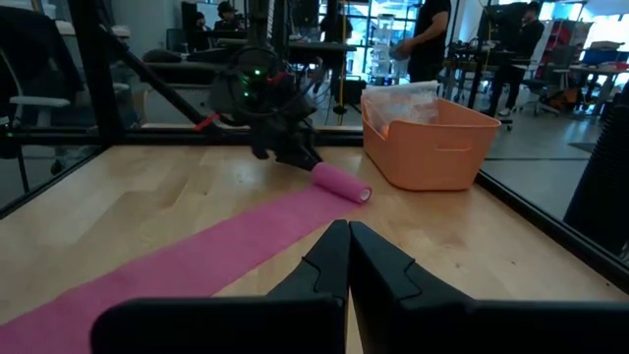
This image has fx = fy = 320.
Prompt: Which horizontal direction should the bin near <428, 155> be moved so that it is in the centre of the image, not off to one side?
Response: left

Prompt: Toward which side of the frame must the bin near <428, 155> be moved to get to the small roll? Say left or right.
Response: left

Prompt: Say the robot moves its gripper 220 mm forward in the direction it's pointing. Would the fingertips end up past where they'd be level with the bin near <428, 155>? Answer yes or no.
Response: No.

